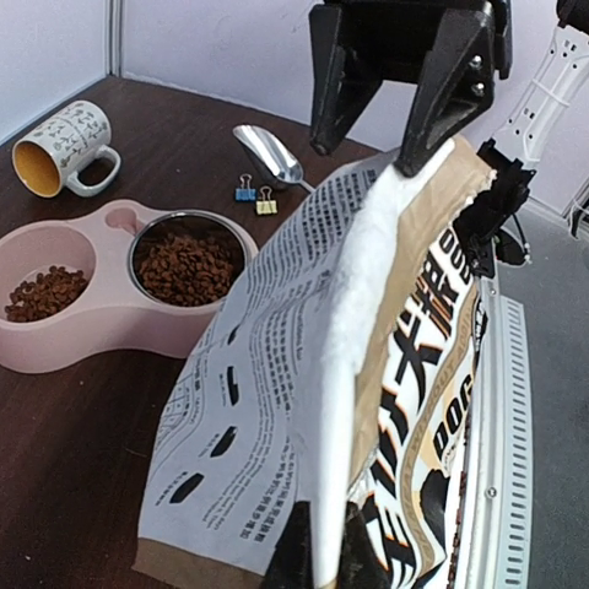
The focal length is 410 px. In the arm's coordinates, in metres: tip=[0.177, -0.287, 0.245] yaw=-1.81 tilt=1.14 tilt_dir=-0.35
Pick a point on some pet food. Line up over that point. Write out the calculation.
Pet food: at (43, 297)
Where the gripper would land: (324, 521)
Error right in the picture ~ -0.233 m
Error up in the picture ~ 0.207 m
Picture right, in the arm's axes = (cos(yaw), sin(yaw)) = (cos(-1.81), sin(-1.81)) = (-0.237, -0.972)
Picture up, in the arm's axes = (-sin(yaw), cos(yaw)) = (0.972, -0.237)
Move = error right * picture right + error up * picture up = -0.233 * (-0.237, -0.972) + 0.207 * (0.972, -0.237) = (0.256, 0.177) m
Target = tip + move = (0.177, -0.287) + (0.256, 0.177) = (0.433, -0.110) m
Length of the move = sqrt(0.256**2 + 0.177**2) = 0.311 m
Lined up to begin with (within 0.02 m)? 0.311 >= 0.02, so no
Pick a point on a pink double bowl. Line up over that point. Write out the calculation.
Pink double bowl: at (114, 315)
Where the gripper would land: (324, 521)
Error right in the picture ~ -0.143 m
Error up in the picture ~ 0.185 m
Picture right, in the arm's axes = (cos(yaw), sin(yaw)) = (cos(-1.81), sin(-1.81)) = (-0.237, -0.972)
Picture up, in the arm's axes = (-sin(yaw), cos(yaw)) = (0.972, -0.237)
Move = error right * picture right + error up * picture up = -0.143 * (-0.237, -0.972) + 0.185 * (0.972, -0.237) = (0.214, 0.095) m
Target = tip + move = (0.177, -0.287) + (0.214, 0.095) = (0.391, -0.192) m
Length of the move = sqrt(0.214**2 + 0.095**2) = 0.234 m
Lined up to begin with (within 0.02 m)? 0.234 >= 0.02, so no
